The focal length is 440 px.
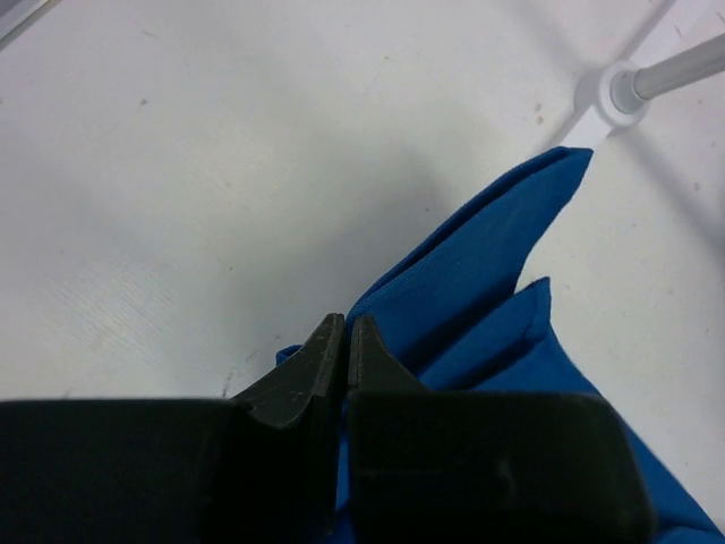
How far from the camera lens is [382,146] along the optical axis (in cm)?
35.1

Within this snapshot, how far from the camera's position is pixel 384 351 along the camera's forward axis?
10.9 cm

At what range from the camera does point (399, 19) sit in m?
0.35

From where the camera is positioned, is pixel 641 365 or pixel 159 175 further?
pixel 641 365

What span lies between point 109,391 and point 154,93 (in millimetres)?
211

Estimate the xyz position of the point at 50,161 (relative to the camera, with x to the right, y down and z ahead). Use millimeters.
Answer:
(-212, -79, 294)

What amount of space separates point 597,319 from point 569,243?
2.95 inches

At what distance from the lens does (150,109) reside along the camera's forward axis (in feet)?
1.01

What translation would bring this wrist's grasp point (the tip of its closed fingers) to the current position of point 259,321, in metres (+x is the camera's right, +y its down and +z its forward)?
(-0.072, 0.015, 0.177)

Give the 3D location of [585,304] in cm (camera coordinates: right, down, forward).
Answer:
(19.9, 2.4, 39.8)

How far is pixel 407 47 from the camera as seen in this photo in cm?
35.7

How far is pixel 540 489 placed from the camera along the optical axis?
30 millimetres

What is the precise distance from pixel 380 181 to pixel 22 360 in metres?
0.28

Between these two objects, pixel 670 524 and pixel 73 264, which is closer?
pixel 73 264

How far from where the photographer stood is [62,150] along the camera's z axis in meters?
0.30

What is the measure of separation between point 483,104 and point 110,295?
32.6 centimetres

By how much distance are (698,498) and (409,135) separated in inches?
17.58

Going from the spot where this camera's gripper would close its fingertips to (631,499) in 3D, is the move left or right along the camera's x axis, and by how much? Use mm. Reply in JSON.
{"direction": "right", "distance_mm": 24}

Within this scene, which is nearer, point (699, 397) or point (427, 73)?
point (427, 73)

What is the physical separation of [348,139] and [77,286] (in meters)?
0.22

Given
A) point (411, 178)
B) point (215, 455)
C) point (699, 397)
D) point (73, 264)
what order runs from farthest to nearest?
1. point (699, 397)
2. point (411, 178)
3. point (73, 264)
4. point (215, 455)

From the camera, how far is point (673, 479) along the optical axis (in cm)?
40.4

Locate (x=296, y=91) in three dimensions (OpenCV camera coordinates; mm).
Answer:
(-53, -142, 334)

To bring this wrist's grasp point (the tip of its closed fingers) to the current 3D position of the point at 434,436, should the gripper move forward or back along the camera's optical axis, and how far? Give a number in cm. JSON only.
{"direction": "back", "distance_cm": 11.7}

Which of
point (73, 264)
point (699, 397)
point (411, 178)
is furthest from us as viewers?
point (699, 397)

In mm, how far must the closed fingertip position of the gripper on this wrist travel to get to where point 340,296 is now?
192

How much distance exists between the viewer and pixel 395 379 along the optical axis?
90 millimetres
